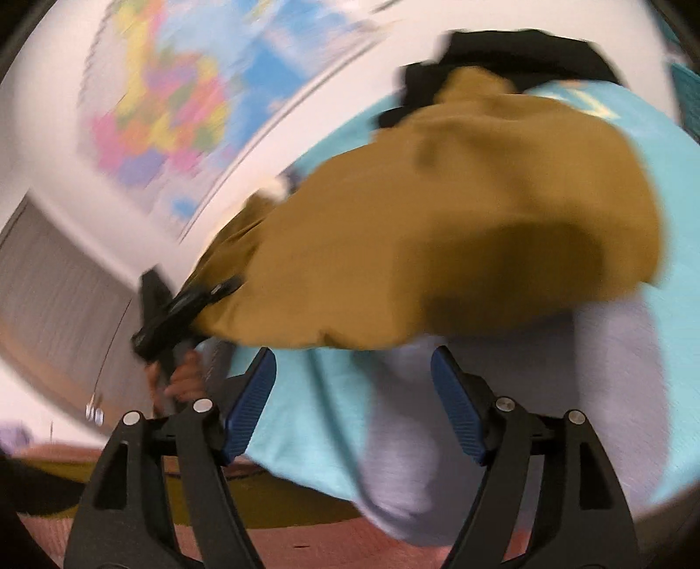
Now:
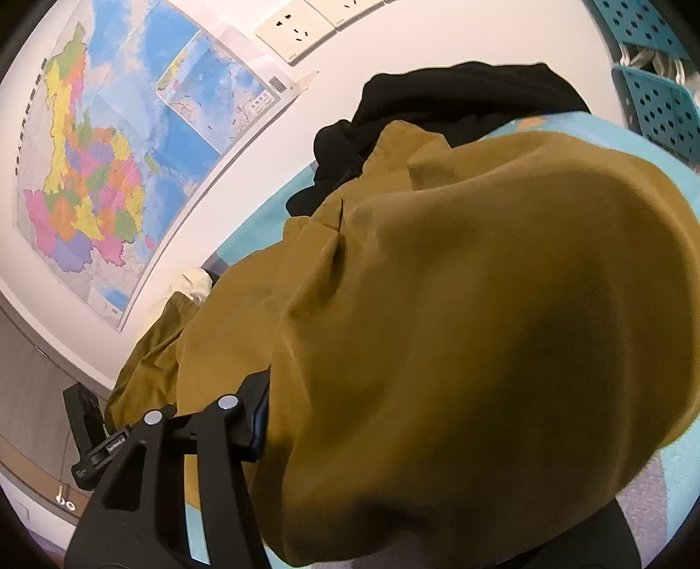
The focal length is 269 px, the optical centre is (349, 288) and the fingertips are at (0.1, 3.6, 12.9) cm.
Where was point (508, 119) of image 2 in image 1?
[553, 78]
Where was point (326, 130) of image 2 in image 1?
[405, 69]
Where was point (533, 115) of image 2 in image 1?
[573, 78]
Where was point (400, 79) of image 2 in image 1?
[470, 35]
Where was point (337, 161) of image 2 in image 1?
[418, 91]
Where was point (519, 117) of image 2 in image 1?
[561, 78]
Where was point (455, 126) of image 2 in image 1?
[512, 77]
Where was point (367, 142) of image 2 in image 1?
[441, 81]
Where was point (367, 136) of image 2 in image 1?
[444, 75]
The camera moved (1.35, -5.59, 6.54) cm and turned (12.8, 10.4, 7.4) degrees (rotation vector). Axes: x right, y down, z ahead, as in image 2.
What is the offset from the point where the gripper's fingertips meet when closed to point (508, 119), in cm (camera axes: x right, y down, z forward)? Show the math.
In image 1: (553, 78)
Lens distortion: too large to triangulate
Depth ≈ 17.9 cm
Right of the camera ≈ 14.8 cm
Down from the camera ≈ -15.7 cm
From the fingertips = (right, down, depth) - fingertips = (14.8, -15.7, 17.9) - (0.1, 3.6, 12.9) = (14.7, -19.3, 5.0) cm
Between the fingers? no
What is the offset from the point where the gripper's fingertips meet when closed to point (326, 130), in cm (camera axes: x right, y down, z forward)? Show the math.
In image 1: (405, 69)
Lens distortion: too large to triangulate
Depth ≈ 27.7 cm
Right of the camera ≈ -2.7 cm
Down from the camera ≈ -18.7 cm
From the fingertips = (right, down, depth) - fingertips = (-2.7, -18.7, 27.7) - (0.1, 3.6, 12.9) = (-2.8, -22.3, 14.8) cm
Between the fingers? no
